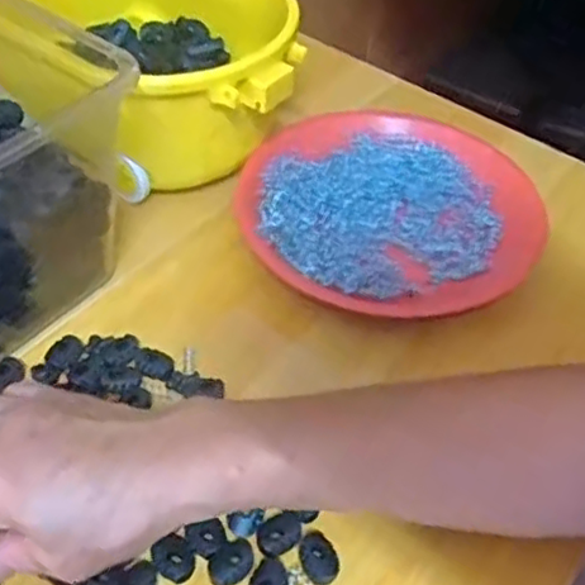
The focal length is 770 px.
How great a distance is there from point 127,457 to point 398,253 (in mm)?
248

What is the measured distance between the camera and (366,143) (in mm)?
551

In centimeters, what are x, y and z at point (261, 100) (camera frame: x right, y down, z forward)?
(-1.9, -11.8, 47.0)

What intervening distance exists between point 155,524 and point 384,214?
279mm

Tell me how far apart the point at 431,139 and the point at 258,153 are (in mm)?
125

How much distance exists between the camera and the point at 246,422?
0.324 m

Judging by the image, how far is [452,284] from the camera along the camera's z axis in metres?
0.482

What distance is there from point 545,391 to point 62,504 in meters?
0.203

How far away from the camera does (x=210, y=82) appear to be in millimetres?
449

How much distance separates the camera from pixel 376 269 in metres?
0.480

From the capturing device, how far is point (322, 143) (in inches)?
22.03

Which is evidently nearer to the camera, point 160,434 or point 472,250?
point 160,434

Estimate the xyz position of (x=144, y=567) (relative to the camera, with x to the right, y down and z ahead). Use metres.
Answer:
(-0.067, 0.125, 0.349)

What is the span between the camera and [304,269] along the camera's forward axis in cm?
46.5

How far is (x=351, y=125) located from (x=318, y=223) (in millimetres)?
105

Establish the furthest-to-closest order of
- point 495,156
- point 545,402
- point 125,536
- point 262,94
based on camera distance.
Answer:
point 495,156, point 262,94, point 545,402, point 125,536

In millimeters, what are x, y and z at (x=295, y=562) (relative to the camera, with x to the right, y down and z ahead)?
(1, 125, 358)

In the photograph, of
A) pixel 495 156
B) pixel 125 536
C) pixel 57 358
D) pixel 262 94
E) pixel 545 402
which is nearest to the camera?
pixel 125 536

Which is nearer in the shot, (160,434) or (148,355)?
(160,434)

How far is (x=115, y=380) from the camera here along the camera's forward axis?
1.362ft

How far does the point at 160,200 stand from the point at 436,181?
0.190m

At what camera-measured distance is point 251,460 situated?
1.004 ft

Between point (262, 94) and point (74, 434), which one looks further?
point (262, 94)
